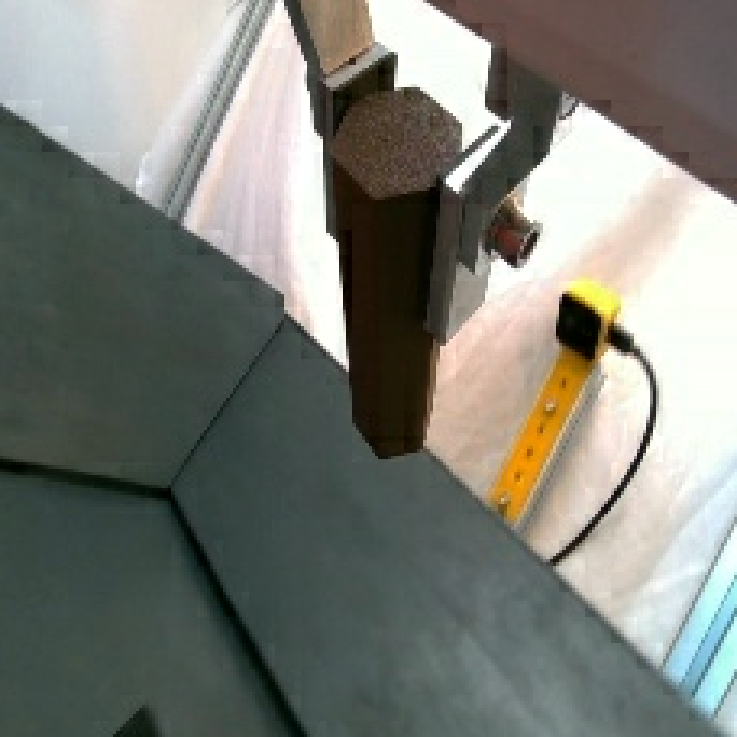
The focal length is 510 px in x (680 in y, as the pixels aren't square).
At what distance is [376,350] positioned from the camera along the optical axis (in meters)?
0.14

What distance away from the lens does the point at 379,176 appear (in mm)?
118

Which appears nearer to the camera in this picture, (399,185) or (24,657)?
(399,185)

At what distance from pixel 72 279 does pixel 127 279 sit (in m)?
0.05

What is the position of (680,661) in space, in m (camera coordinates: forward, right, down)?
(0.384, 0.238, 0.168)

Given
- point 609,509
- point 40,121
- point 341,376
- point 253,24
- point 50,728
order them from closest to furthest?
point 50,728 → point 609,509 → point 341,376 → point 40,121 → point 253,24

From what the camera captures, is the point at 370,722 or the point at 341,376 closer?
the point at 370,722

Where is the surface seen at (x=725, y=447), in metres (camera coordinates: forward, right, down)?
(0.427, 0.304, 0.051)

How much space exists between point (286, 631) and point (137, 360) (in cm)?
22.4

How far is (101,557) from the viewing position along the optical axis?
351 mm

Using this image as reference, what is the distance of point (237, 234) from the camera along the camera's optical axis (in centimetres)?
84.2

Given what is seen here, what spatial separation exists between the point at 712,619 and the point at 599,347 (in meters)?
0.18

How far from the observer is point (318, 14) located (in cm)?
11.8

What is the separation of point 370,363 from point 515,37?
8.7cm

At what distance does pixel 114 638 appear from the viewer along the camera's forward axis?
1.000ft

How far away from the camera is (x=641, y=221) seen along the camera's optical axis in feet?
1.63

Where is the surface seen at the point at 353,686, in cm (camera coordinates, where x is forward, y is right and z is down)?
(34.1, -1.0, 16.1)

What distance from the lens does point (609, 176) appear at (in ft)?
1.71

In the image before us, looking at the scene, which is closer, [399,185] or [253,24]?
[399,185]

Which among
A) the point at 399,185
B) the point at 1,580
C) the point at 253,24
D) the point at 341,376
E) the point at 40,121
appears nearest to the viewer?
the point at 399,185

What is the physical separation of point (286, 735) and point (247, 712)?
29mm

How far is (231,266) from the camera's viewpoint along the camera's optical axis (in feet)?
1.84

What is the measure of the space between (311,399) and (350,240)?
0.40m
